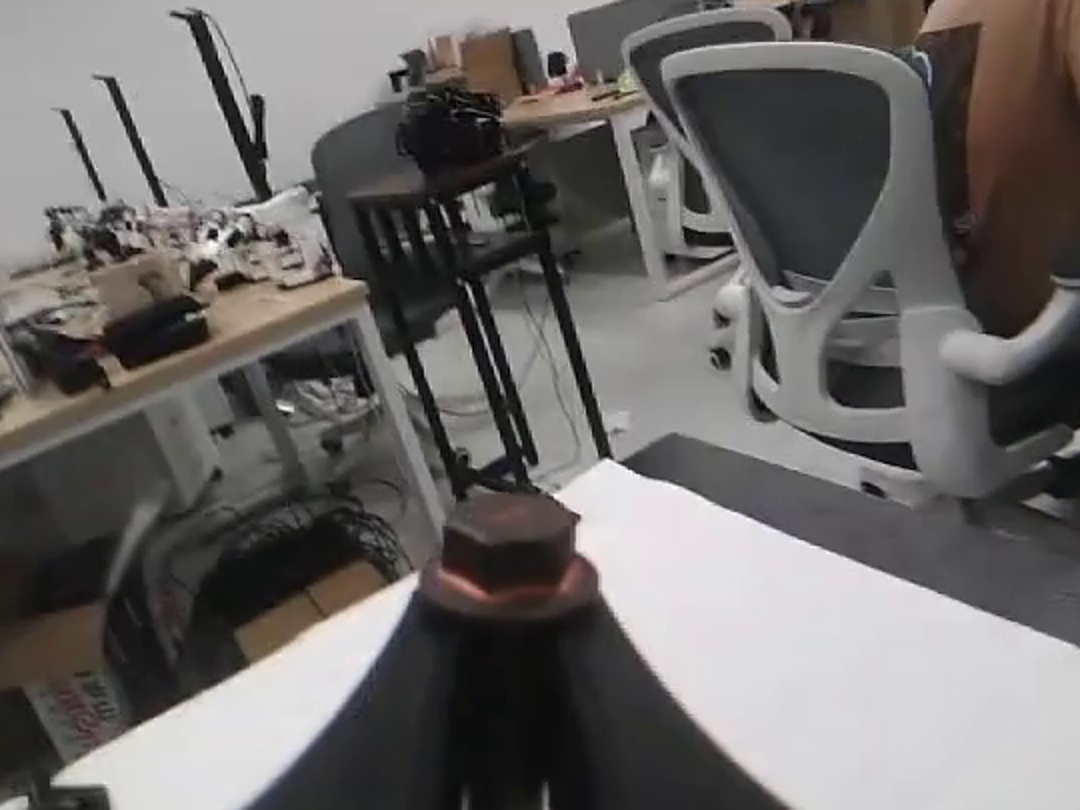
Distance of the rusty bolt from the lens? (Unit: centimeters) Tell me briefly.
About 10.4 cm from the camera.
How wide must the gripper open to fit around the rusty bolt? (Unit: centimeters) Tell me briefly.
Around 1.4 cm across.
